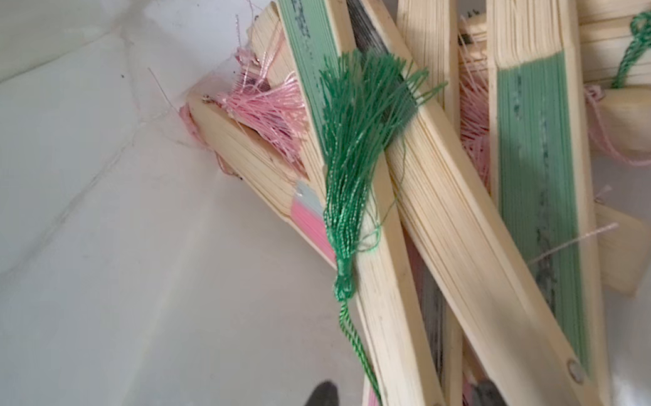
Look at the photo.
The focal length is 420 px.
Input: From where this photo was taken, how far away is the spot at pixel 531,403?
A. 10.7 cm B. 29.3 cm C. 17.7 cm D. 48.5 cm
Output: A. 10.7 cm
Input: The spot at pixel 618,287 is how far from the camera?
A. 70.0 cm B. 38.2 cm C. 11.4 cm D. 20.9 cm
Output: C. 11.4 cm
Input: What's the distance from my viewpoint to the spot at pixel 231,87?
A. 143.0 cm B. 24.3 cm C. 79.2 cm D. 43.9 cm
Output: B. 24.3 cm
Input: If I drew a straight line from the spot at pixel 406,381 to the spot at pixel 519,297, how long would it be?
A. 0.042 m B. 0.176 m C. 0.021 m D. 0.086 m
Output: A. 0.042 m
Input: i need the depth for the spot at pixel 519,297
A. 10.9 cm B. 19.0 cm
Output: A. 10.9 cm
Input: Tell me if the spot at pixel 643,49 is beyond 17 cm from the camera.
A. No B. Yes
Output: A. No
